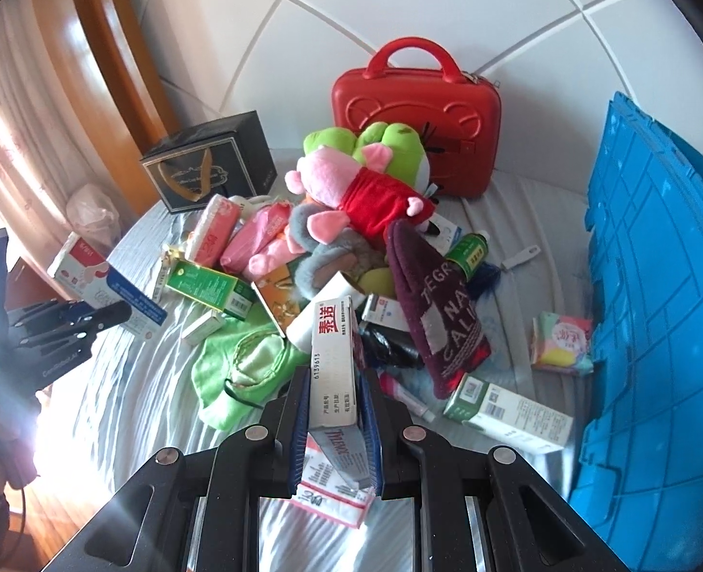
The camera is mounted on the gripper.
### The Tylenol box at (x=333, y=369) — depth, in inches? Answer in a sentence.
From where the picture was taken, the Tylenol box at (x=333, y=369) is about 4.5 in away.

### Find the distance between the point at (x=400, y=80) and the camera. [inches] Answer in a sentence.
The point at (x=400, y=80) has a depth from the camera of 15.7 in.

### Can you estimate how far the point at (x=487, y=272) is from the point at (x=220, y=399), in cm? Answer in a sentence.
The point at (x=220, y=399) and the point at (x=487, y=272) sit about 42.3 cm from each other.

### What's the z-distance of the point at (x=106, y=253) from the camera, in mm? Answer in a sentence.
Relative to the camera, the point at (x=106, y=253) sits at a depth of 1169 mm.

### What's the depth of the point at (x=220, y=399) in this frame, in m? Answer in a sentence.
The point at (x=220, y=399) is at a depth of 0.342 m.

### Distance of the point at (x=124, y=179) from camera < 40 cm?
No.

